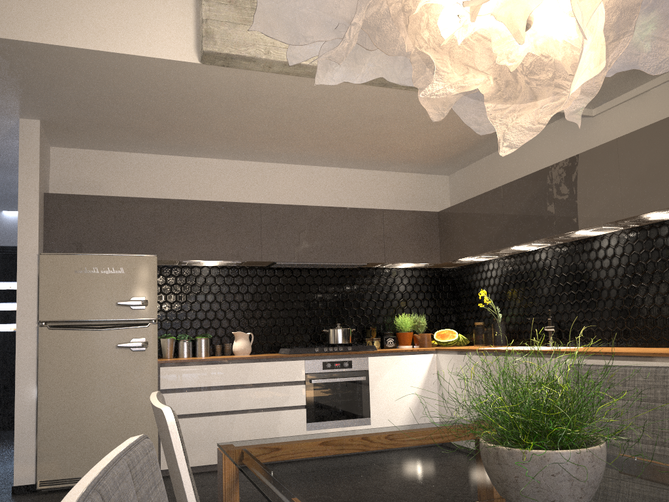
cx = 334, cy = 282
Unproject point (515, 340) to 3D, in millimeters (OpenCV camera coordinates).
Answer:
(1625, 522, 5204)

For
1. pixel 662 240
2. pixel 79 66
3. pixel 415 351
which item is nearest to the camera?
pixel 79 66

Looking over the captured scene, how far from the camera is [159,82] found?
3790 mm

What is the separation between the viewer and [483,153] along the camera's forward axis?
18.2 ft

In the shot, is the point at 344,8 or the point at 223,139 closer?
the point at 344,8

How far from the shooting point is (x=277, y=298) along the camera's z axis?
18.0 ft

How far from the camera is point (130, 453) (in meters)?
0.69

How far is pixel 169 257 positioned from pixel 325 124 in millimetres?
1699

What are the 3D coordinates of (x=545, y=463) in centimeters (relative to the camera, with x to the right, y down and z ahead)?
(38, 32, 104)

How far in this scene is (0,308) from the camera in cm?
726

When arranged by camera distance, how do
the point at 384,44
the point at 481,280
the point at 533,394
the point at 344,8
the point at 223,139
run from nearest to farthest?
the point at 533,394
the point at 344,8
the point at 384,44
the point at 223,139
the point at 481,280

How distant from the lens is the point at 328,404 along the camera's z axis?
4947 mm

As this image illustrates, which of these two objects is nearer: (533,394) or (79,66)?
(533,394)

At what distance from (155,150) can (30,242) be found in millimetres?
1404

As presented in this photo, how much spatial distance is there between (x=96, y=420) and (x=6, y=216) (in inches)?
168

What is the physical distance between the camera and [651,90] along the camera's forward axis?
12.8ft

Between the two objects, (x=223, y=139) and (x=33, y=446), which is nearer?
(x=33, y=446)

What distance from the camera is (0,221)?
23.7 feet

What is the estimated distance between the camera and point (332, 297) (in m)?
5.69

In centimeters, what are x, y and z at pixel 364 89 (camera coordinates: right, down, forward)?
(21, -134, 401)

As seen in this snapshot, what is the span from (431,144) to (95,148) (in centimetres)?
297

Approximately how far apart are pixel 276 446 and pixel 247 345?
138 inches

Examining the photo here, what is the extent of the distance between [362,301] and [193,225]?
6.06 ft
